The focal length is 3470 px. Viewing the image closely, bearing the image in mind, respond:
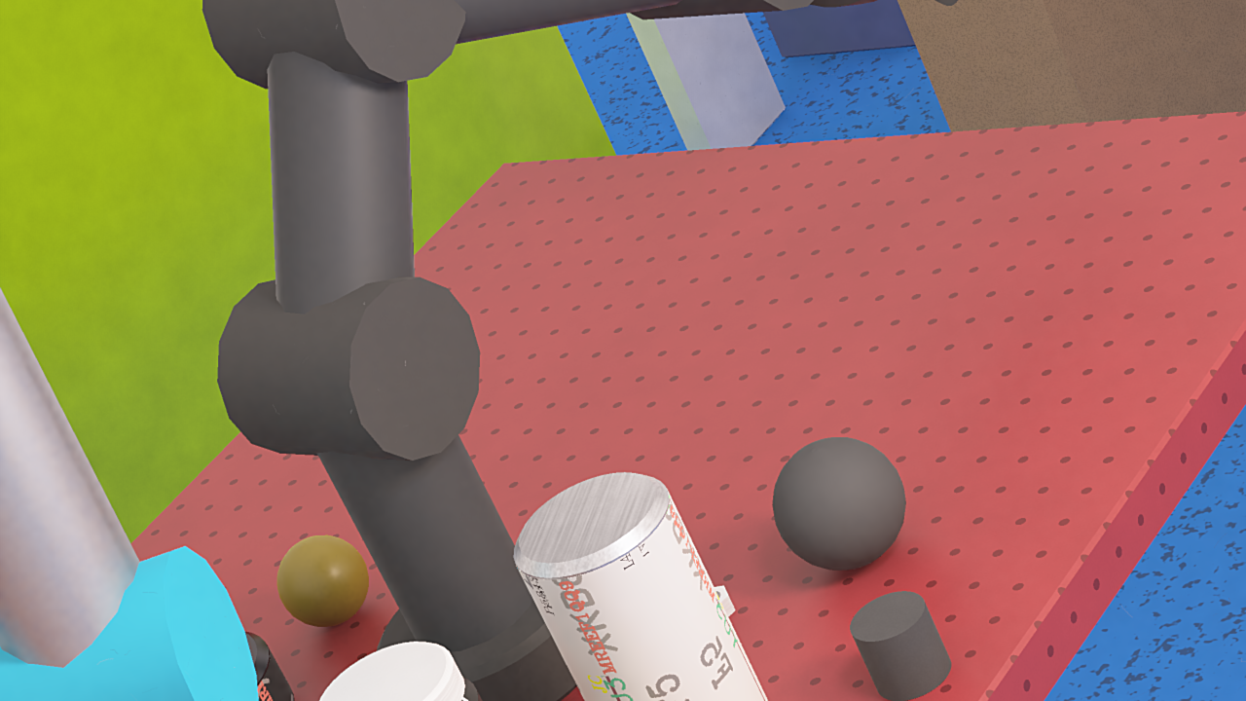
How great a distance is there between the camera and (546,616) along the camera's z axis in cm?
135.6

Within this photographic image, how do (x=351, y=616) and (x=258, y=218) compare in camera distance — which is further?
(x=258, y=218)

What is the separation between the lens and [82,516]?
1.289 meters

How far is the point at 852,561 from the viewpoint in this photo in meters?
1.460

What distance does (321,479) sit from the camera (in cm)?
175.6

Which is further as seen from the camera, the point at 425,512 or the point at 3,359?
the point at 425,512

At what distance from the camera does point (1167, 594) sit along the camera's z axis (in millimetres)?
2557

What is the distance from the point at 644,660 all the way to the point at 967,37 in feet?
4.936

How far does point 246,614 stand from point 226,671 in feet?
1.109

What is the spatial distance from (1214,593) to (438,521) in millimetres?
1196

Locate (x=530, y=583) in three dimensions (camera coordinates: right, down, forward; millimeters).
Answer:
(-36, 91, 1348)

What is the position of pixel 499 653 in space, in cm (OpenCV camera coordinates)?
(-5.2, 12.9, 146.9)

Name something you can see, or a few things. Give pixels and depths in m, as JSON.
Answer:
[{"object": "ball", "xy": [322, 580], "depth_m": 1.596}]

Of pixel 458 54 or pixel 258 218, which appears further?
pixel 458 54

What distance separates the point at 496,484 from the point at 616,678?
33.5 cm

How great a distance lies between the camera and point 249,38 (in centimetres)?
143.0

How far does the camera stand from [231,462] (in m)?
1.815

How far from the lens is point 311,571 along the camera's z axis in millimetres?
1597
